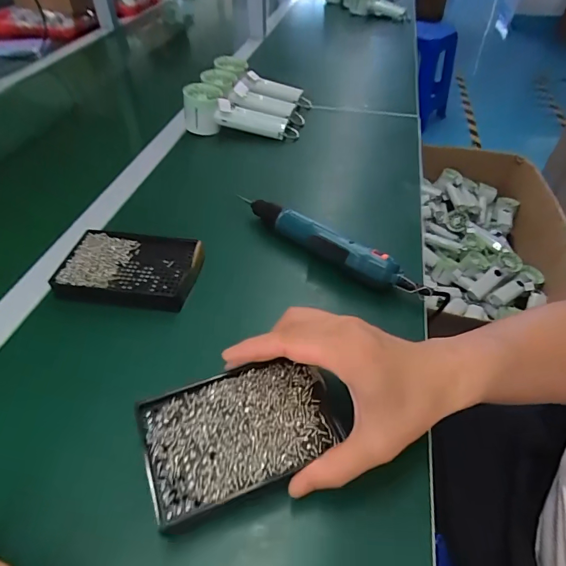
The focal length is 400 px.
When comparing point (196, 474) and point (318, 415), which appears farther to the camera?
point (318, 415)

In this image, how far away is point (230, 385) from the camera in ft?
1.013

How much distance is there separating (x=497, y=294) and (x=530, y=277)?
0.102m

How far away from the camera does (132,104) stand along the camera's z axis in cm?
130.7

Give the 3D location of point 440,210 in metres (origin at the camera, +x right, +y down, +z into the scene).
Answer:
(0.520, -0.238, 1.310)

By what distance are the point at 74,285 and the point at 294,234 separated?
24.2 centimetres

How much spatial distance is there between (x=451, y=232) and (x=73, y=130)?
47.26 inches

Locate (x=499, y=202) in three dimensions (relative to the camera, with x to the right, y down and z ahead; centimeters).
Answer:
(71.3, -26.7, 131.0)

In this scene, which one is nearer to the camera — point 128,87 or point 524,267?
point 524,267

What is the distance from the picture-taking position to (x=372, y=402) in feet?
0.860

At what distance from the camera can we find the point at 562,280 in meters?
1.043

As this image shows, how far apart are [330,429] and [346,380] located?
0.181ft

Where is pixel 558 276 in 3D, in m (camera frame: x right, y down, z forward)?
(0.727, -0.018, 1.048)

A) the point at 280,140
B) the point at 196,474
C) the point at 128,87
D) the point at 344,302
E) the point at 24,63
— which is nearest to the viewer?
the point at 196,474

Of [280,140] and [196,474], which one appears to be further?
[280,140]

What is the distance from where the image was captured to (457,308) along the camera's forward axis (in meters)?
1.056

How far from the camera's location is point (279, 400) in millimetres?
305

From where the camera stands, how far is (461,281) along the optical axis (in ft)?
3.682

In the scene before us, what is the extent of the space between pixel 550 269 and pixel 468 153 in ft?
1.564

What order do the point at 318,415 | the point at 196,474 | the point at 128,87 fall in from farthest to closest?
the point at 128,87, the point at 318,415, the point at 196,474

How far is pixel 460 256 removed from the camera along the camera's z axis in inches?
46.63

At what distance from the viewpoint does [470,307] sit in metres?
1.047

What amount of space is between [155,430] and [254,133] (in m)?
0.534
